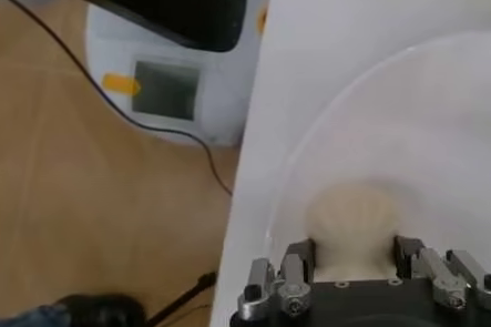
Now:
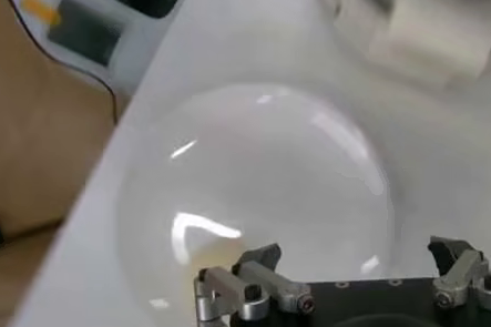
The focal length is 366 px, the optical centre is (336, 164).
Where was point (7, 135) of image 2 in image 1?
[125, 217]
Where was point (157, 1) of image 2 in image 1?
[224, 32]
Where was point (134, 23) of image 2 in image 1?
[208, 65]
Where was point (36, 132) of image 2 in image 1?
[147, 207]
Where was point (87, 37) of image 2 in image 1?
[167, 95]
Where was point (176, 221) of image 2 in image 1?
hidden
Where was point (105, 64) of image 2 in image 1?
[191, 118]
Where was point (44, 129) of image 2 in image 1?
[154, 201]
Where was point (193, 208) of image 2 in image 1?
hidden
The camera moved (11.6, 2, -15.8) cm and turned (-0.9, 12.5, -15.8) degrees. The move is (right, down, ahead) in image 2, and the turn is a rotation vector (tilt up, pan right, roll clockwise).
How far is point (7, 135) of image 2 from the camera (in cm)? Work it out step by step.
Same point in image 1: (125, 217)
Lens distortion: too large to triangulate
Depth by eye ~ 105.2 cm
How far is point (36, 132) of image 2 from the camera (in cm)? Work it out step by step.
Same point in image 1: (147, 207)
Lens distortion: too large to triangulate
Depth by eye ~ 106.3 cm
